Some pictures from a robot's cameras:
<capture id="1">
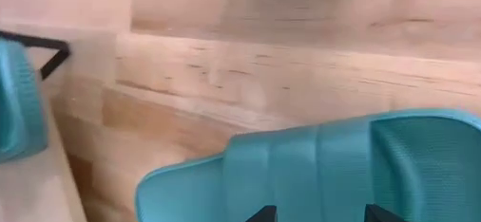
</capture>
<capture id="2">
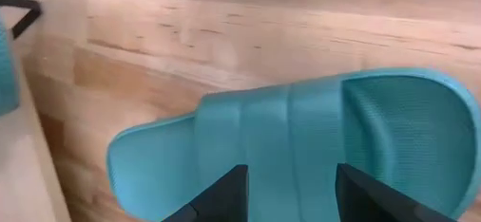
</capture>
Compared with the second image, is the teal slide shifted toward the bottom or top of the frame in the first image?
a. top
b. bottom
b.

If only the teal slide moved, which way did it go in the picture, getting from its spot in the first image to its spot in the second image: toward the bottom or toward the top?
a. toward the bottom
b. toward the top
b.

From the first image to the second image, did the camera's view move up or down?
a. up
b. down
b.

